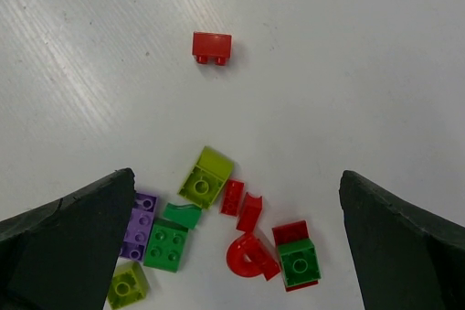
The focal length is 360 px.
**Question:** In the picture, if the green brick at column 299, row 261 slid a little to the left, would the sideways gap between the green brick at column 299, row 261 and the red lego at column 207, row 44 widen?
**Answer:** no

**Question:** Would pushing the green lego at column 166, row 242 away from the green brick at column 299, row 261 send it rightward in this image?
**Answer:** no

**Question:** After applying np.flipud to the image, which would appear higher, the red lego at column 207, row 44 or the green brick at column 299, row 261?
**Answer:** the green brick

